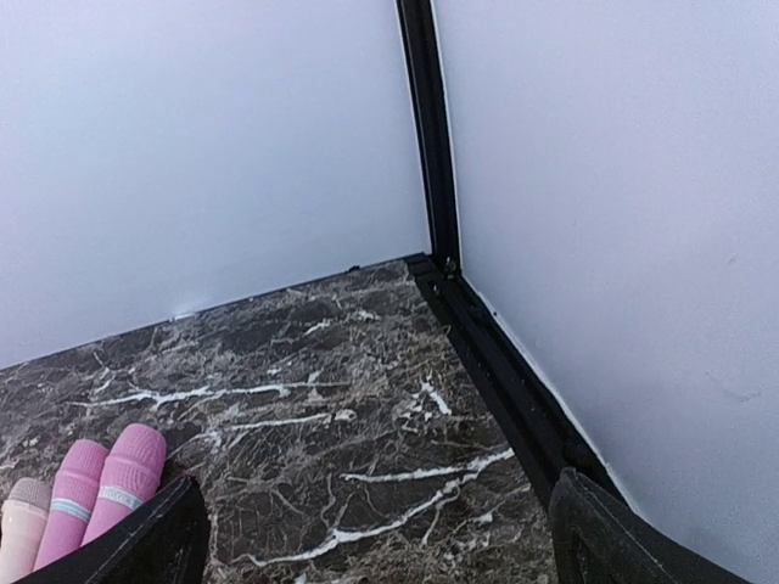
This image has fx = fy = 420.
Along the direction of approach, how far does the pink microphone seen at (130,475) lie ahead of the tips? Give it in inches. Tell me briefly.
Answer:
About 3.9in along the axis.
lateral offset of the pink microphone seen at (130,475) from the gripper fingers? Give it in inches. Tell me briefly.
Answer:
My estimate is 6.9in to the left.
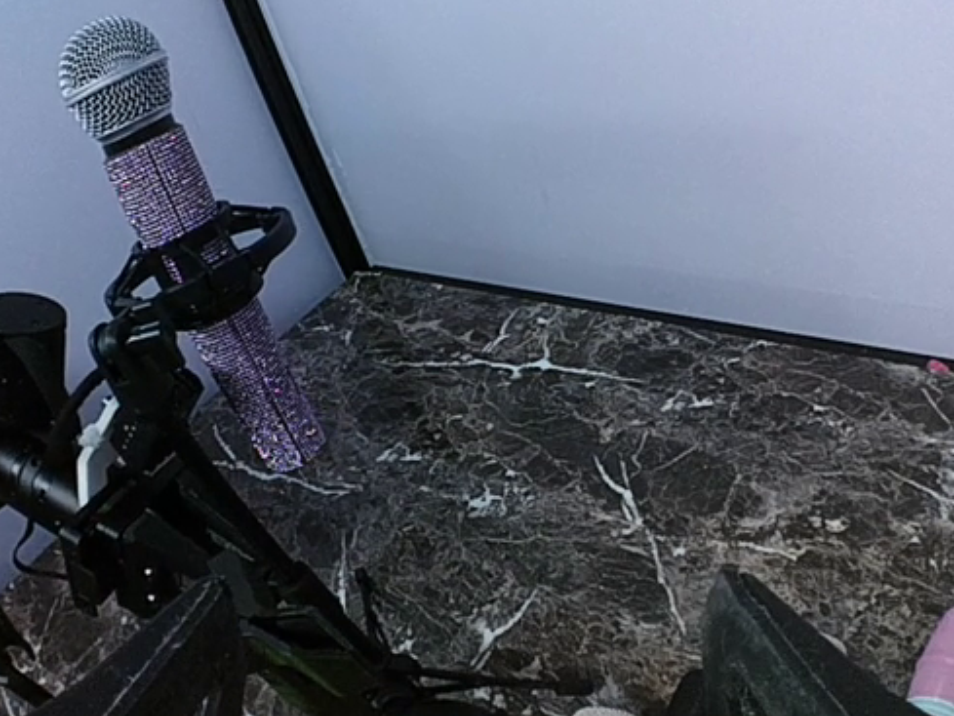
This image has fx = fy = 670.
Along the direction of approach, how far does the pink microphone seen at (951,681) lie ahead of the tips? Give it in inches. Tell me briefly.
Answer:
About 2.5in along the axis.
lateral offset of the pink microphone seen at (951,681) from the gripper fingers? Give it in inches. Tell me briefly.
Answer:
My estimate is 9.6in to the right.
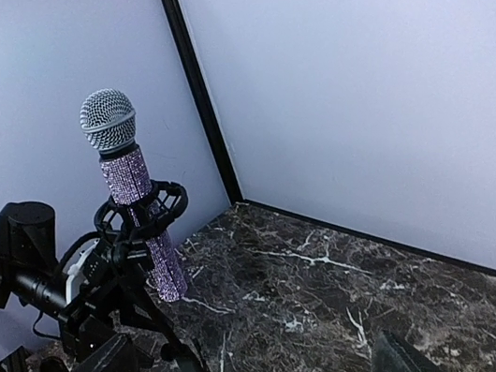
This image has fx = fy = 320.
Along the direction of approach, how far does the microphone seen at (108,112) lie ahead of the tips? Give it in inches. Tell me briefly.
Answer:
About 6.9in along the axis.
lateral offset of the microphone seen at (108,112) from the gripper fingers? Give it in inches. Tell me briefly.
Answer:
My estimate is 4.7in to the left.
